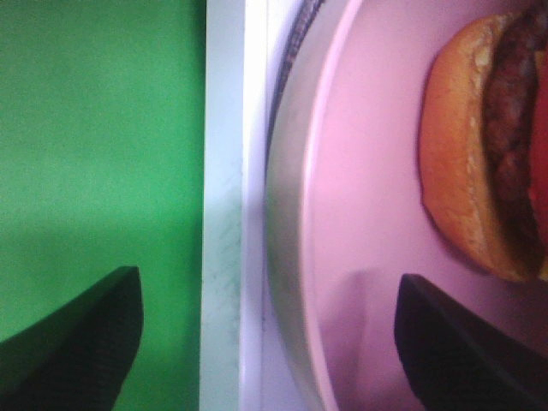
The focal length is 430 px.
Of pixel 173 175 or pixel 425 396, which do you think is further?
pixel 173 175

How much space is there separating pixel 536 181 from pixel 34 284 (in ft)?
0.525

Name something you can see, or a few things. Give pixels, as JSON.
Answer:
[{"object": "glass turntable", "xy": [286, 213]}]

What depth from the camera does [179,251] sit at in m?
0.169

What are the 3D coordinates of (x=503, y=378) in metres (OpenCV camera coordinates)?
(0.042, 0.034, 0.078)

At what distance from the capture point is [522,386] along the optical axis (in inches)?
2.89

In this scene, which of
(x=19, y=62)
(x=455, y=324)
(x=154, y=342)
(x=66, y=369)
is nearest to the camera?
(x=66, y=369)

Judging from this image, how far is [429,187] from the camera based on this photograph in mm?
159

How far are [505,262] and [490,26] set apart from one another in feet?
0.271

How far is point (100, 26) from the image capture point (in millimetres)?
150

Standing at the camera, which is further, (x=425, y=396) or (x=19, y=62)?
(x=19, y=62)

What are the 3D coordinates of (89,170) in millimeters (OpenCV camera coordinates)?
(-64, -6, 150)

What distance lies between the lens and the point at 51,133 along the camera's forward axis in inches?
5.64

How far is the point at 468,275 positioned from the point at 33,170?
0.170 m

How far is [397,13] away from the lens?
0.150m

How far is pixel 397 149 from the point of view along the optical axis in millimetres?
156

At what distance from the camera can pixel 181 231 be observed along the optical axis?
0.169 m

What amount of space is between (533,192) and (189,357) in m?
0.137
